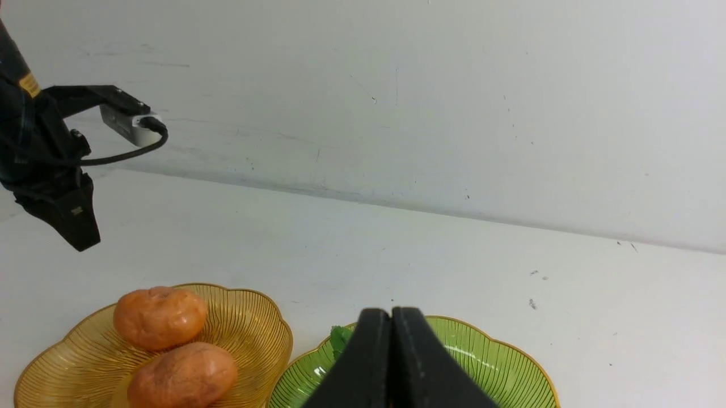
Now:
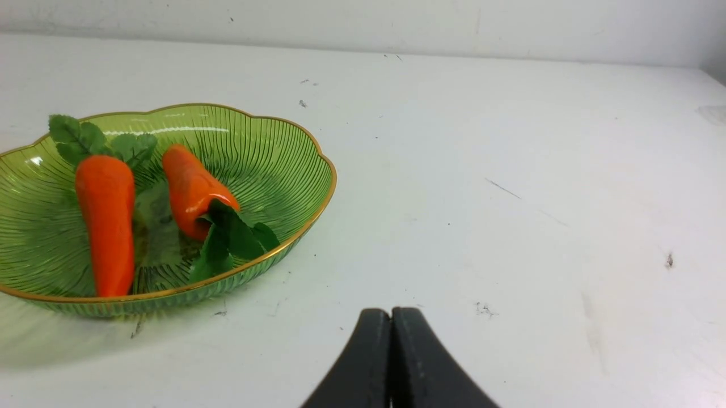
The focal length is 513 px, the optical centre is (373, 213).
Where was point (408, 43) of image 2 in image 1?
[645, 232]
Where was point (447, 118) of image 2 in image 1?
[690, 347]
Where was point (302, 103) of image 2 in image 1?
[531, 303]
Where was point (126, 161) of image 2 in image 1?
hidden
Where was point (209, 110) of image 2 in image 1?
[452, 326]
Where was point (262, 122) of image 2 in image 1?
[499, 348]
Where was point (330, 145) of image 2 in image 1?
[560, 367]
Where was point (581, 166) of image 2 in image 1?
out of view
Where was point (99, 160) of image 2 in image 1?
hidden
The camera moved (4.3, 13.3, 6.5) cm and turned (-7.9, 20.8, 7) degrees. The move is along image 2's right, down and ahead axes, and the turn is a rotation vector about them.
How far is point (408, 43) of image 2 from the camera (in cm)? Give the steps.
Same point in image 1: (645, 232)
Lens distortion: small
Without the rotation = (645, 232) rotated by (7.9, -20.8, -7) degrees = (435, 143)
Parallax in y = 143 − 43 = 100 px
Pixels from centre = 143 − 213 = -70 px
Depth = (focal length × move down − pixels from centre × move ahead) / parallax = (513 × 13.3 − (-70) × 6.5) / 100 = (6822.9 − (-455)) / 100 = 7277.9 / 100 = 72.8 cm
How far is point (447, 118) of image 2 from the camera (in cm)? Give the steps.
Same point in image 1: (690, 347)
Lens distortion: small
Without the rotation = (690, 347) rotated by (7.9, -20.8, -7) degrees = (476, 237)
Parallax in y = 237 − 118 = 119 px
Pixels from centre = 237 − 213 = 24 px
Depth = (focal length × move down − pixels from centre × move ahead) / parallax = (513 × 13.3 − 24 × 6.5) / 119 = (6822.9 − 156) / 119 = 6666.9 / 119 = 56.0 cm
